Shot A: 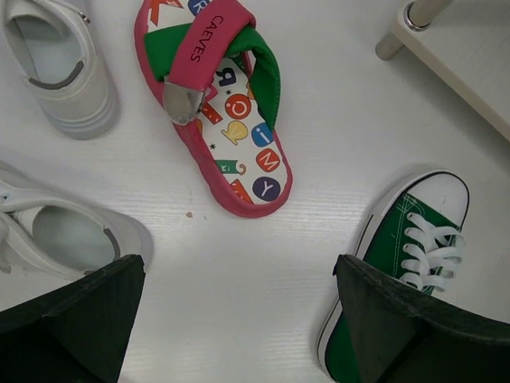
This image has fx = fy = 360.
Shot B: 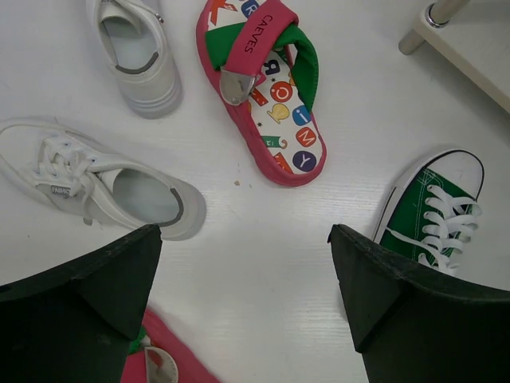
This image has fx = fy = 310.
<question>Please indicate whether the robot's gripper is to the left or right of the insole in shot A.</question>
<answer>Right.</answer>
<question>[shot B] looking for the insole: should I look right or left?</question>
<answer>Left.</answer>
